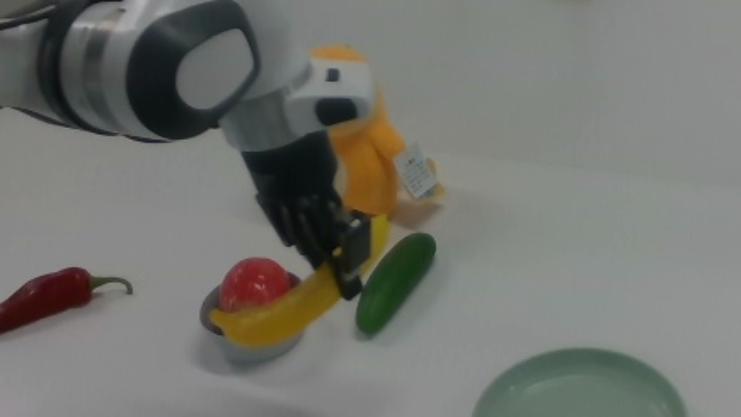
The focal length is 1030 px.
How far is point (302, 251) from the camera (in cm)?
93.6
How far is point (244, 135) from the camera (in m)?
0.813
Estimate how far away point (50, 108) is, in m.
0.757
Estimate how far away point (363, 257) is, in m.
0.900
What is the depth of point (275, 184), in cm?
84.5
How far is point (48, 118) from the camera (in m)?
0.773
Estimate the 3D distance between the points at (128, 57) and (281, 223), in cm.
28.3
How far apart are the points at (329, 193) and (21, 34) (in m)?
0.268
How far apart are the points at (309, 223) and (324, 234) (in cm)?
1.8
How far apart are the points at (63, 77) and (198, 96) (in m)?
0.101
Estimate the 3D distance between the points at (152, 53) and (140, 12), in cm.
3.7
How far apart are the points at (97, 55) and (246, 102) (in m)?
0.124
